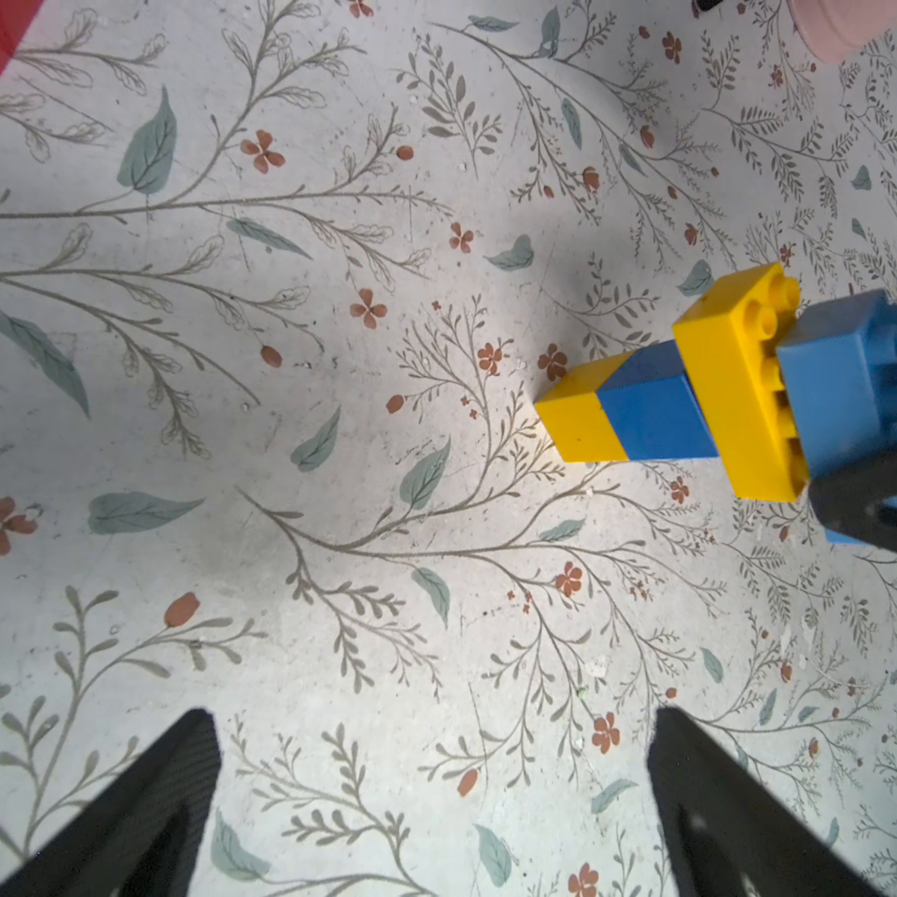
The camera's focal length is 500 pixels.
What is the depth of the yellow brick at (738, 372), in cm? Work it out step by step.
Actual size ≈ 6.2 cm
Opposite edges: (734, 273), (745, 498)
Size in pixels = √((745 − 734)² + (498 − 273)²) = 225 px
Depth = focal length × actual size ÷ size in pixels = 500 × 6.2 ÷ 225 = 13.8 cm
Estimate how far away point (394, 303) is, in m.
0.20
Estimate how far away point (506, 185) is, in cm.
23.0
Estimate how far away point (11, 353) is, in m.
0.15
